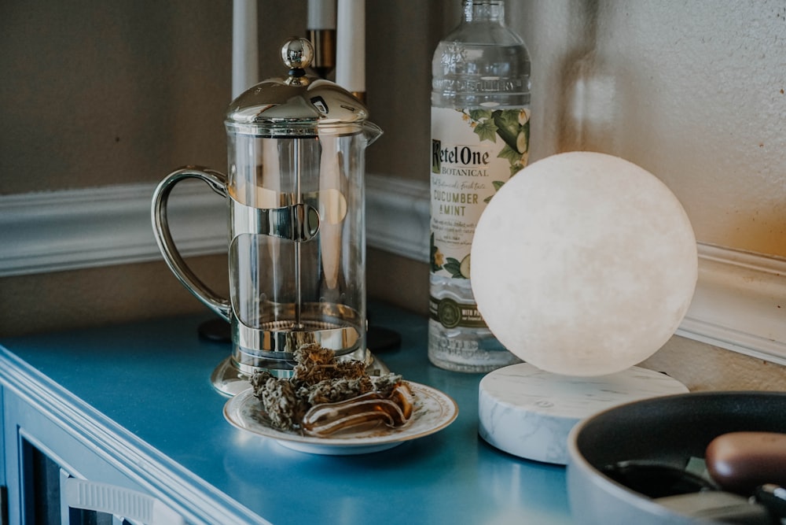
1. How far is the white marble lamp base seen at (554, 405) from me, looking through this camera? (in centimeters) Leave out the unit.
89.0
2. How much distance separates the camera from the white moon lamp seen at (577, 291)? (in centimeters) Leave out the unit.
85.3
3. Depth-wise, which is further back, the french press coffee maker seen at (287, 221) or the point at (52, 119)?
point at (52, 119)
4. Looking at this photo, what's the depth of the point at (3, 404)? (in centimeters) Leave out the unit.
109.8
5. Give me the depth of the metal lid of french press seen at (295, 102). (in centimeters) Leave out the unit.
97.6
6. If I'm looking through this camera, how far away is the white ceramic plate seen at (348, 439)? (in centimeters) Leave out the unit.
86.6
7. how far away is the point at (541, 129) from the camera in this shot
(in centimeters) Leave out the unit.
108.3
